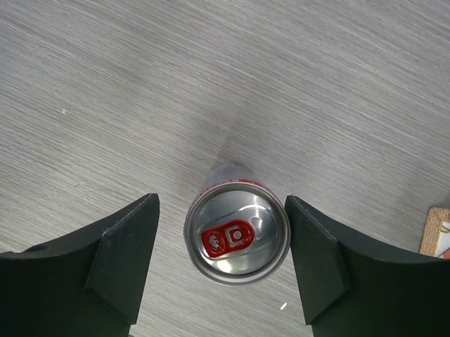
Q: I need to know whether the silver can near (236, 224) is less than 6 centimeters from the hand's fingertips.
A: Yes
